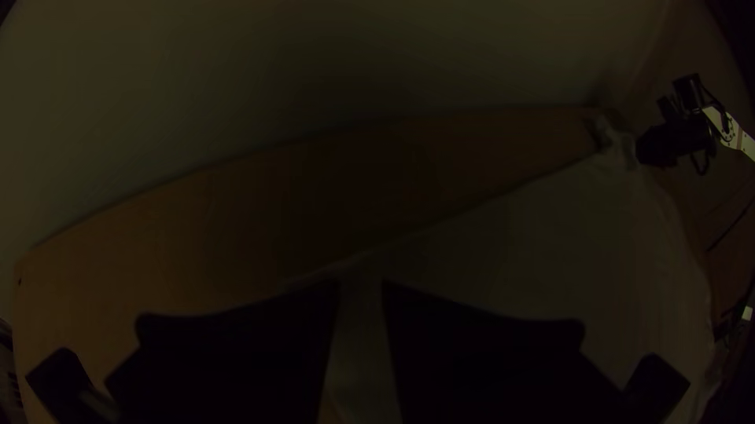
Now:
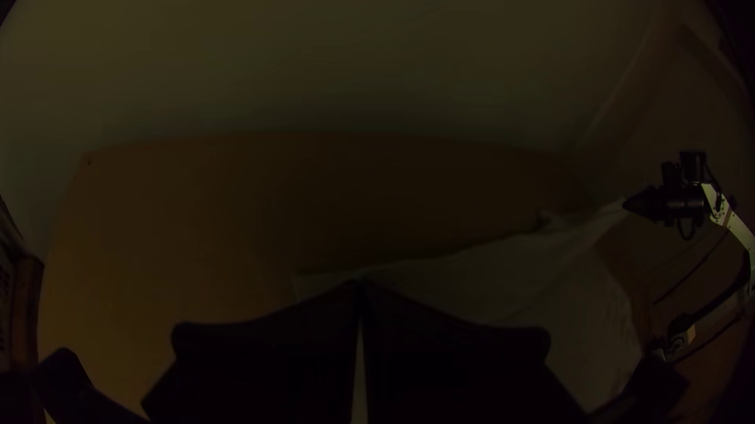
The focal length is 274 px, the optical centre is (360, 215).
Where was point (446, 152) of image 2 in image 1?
[544, 131]
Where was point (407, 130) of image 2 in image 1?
[487, 101]
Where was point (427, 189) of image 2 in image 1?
[558, 214]
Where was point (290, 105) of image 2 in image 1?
[291, 90]
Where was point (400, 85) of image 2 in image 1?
[484, 29]
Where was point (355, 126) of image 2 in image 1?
[414, 107]
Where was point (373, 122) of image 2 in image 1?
[442, 94]
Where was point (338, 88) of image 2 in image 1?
[384, 40]
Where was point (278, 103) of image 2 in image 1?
[263, 92]
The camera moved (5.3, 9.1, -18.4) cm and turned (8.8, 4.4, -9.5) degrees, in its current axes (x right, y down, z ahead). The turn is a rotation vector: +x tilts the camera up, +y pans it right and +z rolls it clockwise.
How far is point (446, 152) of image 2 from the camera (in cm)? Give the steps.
Same point in image 1: (544, 131)
Lens distortion: too large to triangulate
Estimated depth: about 47.0 cm
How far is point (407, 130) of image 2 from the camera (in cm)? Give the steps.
Same point in image 1: (487, 101)
Lens distortion: too large to triangulate
Estimated depth: about 47.8 cm
